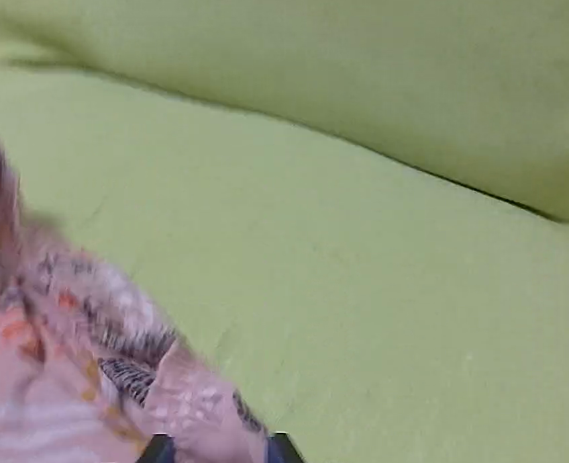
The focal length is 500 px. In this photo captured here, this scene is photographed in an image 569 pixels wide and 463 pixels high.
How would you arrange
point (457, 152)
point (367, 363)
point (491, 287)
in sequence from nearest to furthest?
point (367, 363) → point (491, 287) → point (457, 152)

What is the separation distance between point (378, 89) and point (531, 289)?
0.285 m

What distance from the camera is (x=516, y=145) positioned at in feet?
1.713

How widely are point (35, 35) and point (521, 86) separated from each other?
0.719 metres

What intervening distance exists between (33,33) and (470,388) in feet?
2.677

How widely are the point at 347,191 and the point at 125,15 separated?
1.446 ft

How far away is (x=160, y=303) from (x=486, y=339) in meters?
0.210

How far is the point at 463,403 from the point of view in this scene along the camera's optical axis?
0.262 meters

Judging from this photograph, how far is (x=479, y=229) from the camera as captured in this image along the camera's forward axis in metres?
0.435

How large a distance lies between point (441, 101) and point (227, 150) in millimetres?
247

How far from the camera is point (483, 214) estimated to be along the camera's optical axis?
46.8 centimetres

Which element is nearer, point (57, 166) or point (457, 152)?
point (57, 166)

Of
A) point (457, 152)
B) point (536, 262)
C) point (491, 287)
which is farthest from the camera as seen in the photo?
point (457, 152)

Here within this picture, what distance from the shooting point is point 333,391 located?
25.1 cm

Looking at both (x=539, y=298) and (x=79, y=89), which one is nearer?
(x=539, y=298)

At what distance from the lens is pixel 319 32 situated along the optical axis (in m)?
0.549

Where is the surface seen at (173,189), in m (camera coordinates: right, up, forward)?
(-0.086, 0.034, 0.391)

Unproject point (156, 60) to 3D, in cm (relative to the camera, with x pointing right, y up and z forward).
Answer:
(-17.0, 24.4, 65.9)

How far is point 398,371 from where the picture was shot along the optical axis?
271 millimetres

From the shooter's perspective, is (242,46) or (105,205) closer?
(105,205)

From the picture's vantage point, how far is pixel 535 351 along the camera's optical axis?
1.035 ft

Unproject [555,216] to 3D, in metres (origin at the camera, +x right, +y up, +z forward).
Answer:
(0.332, 0.034, 0.553)

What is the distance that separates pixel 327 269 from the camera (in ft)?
1.101
